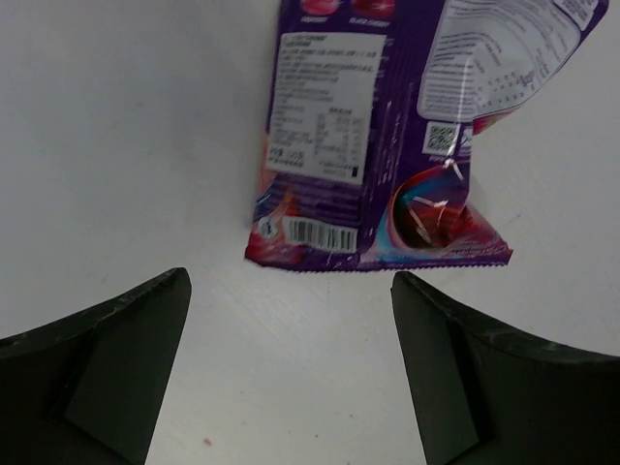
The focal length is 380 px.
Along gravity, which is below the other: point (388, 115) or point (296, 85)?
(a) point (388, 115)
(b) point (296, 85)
(b)

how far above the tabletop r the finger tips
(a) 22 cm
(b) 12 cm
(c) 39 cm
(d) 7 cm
(d)

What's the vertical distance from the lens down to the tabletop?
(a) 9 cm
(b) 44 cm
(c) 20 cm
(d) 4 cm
(c)

